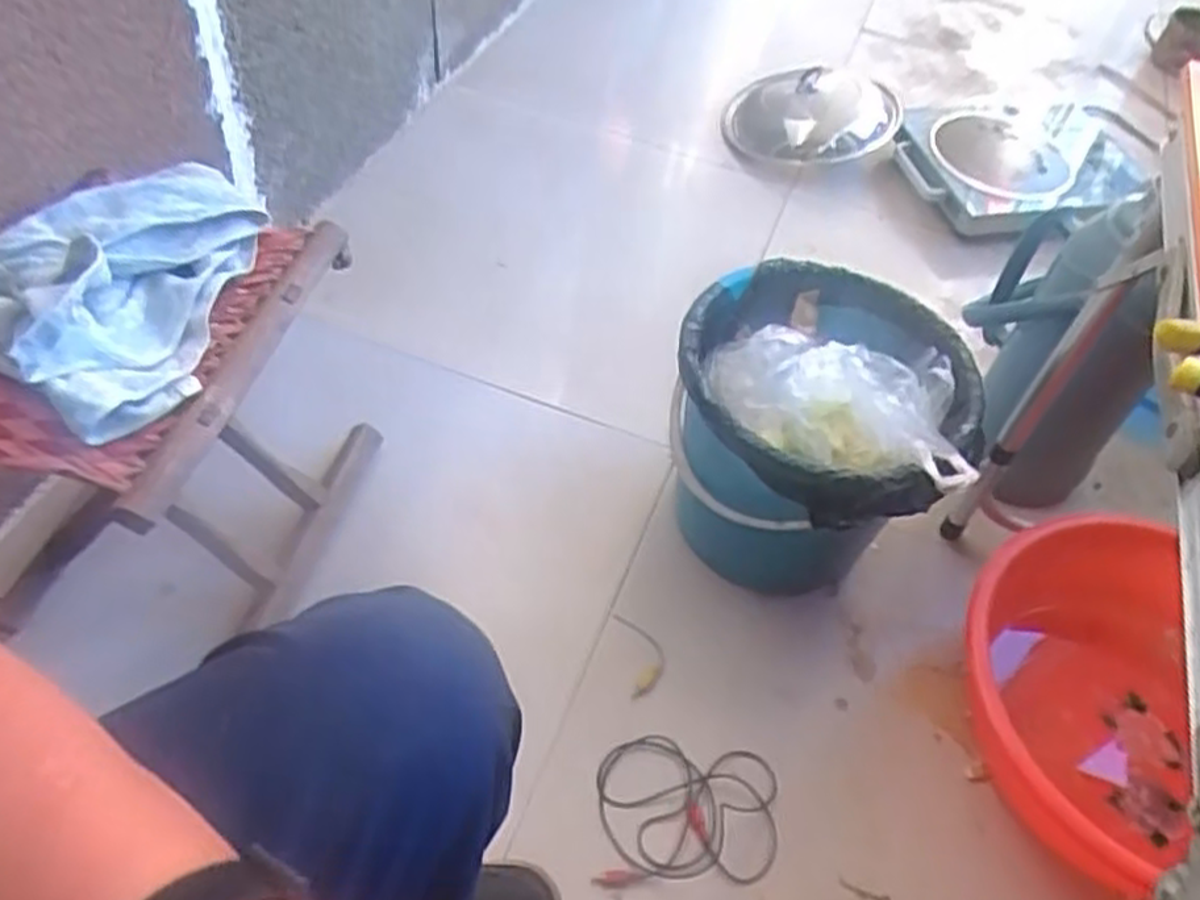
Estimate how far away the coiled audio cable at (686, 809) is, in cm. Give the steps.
Endpoints: (595, 793), (778, 793)
Real span ≈ 16.3 cm
Apparent span = 778 - 595 = 183 px
Focal length ≈ 930 px
Depth = focal length * real span / apparent span = 930 * 16.3 / 183 = 82.8 cm
